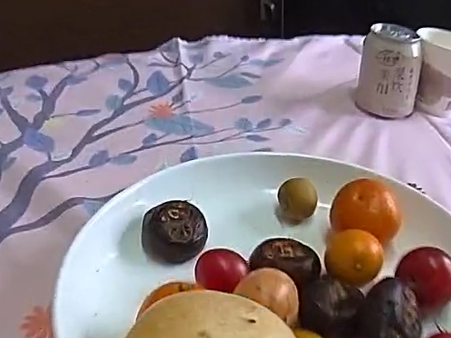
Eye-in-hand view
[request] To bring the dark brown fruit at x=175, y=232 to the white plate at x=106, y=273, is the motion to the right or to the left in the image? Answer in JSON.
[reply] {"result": "left"}
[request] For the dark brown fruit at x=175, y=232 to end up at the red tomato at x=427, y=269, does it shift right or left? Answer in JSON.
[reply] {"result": "right"}
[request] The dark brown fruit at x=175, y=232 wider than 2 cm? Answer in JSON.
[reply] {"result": true}
